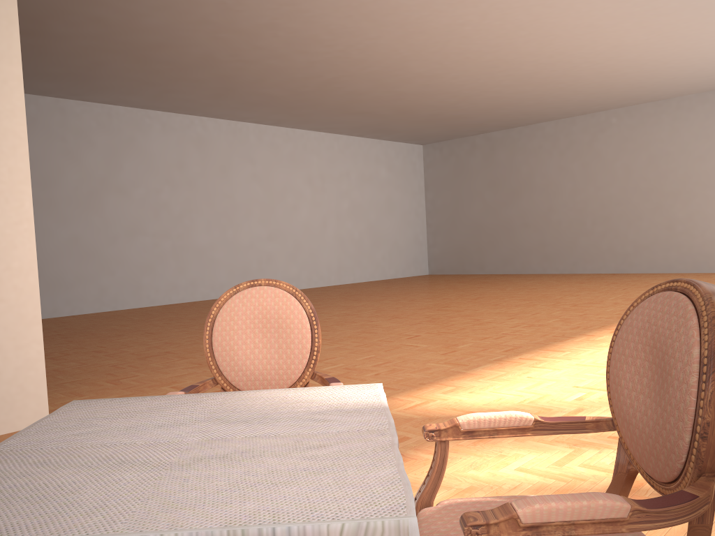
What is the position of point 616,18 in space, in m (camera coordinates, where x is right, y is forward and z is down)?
(3.62, 8.65, -3.59)

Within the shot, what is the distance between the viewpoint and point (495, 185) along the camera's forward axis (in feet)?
57.2

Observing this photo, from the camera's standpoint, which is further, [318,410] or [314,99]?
[314,99]

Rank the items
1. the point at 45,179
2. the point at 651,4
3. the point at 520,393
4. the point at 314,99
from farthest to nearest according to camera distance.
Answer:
the point at 314,99 > the point at 45,179 > the point at 651,4 > the point at 520,393

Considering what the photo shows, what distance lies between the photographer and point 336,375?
495cm

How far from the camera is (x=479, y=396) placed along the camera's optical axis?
404cm

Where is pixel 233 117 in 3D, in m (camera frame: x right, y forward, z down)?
(-2.75, 13.76, -3.51)

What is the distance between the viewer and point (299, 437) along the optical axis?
1142 millimetres

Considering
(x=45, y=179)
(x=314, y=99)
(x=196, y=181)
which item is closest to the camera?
(x=45, y=179)

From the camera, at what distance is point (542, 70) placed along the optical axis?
11194 millimetres

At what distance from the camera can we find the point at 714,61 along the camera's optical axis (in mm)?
11184

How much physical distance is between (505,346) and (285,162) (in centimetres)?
1042

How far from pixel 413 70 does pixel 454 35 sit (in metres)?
1.78

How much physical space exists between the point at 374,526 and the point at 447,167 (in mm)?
18278

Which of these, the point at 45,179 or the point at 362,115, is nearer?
the point at 45,179

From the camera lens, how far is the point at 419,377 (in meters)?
4.69

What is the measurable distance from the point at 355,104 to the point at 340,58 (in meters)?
3.28

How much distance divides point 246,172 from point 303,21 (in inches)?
258

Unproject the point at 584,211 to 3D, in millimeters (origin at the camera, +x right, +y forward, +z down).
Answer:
(5750, 15713, -1635)

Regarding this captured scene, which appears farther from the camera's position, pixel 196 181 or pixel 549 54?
pixel 196 181

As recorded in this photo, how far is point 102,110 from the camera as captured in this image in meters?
11.9

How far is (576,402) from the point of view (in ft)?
12.4

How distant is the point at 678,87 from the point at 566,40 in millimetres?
5040
